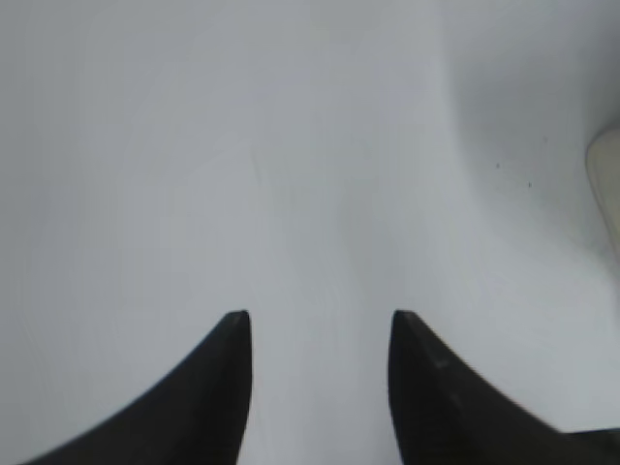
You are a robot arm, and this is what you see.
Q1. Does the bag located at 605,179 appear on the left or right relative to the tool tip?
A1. right

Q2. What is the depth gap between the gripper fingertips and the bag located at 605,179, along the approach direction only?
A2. 22.0 centimetres

